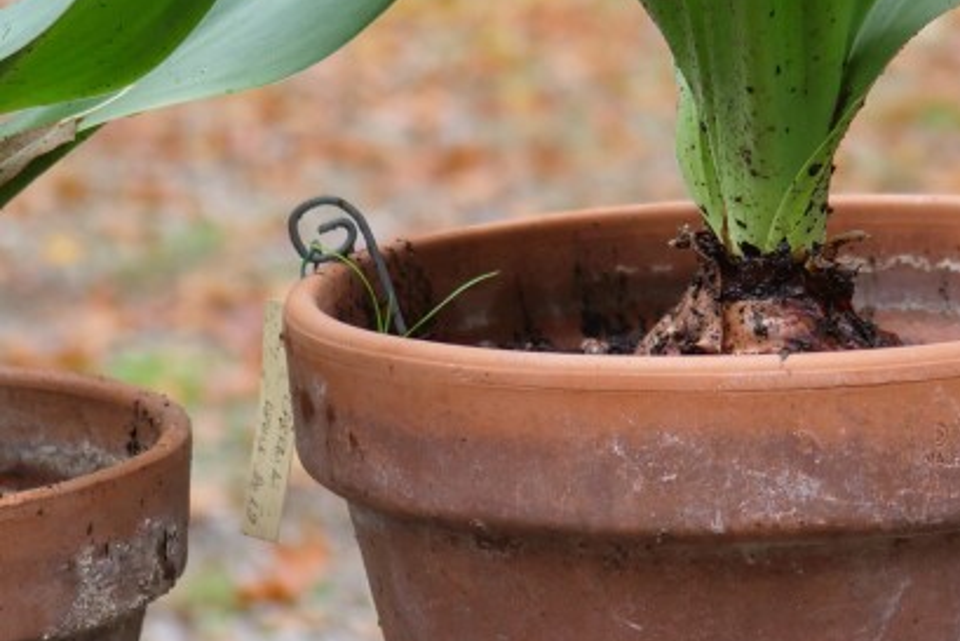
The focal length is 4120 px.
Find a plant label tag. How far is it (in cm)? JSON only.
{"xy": [271, 435], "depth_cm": 111.0}
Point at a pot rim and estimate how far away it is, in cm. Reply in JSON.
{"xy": [815, 365], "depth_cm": 100.1}
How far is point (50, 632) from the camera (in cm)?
103.7
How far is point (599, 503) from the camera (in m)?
1.003
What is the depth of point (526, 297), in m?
1.194
